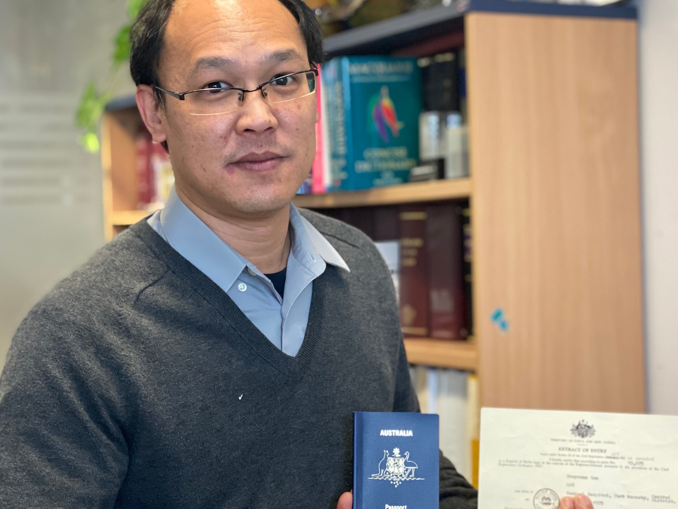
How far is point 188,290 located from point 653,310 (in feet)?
3.85

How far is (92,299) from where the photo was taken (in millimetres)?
1155

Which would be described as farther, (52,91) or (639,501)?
(52,91)

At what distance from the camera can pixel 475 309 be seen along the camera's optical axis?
1799 mm

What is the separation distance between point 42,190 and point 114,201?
78 cm

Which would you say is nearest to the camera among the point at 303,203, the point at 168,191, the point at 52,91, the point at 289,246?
the point at 289,246

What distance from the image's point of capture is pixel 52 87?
4.26 m

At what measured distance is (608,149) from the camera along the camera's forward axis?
1.91 m

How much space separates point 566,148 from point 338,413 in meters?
0.89

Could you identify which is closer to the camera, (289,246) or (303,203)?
(289,246)

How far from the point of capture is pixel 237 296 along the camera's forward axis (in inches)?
49.3

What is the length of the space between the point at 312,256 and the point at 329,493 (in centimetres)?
36

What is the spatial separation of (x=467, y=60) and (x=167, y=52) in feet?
2.39

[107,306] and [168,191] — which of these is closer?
[107,306]

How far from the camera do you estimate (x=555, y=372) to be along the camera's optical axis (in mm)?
1842

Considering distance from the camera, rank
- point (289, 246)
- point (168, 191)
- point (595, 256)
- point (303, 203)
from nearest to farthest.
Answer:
point (289, 246) < point (595, 256) < point (303, 203) < point (168, 191)

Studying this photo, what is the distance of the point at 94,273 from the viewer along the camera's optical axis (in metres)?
1.19

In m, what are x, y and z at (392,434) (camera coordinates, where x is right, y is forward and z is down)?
(0.08, 1.24, 0.26)

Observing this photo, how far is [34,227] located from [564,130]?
8.44ft

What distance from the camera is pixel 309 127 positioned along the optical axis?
4.22ft

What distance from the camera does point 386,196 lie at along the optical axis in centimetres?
201

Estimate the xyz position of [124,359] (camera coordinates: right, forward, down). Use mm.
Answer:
(-281, 1123, 137)

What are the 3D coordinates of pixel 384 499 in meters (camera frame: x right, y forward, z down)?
(0.07, 1.24, 0.35)
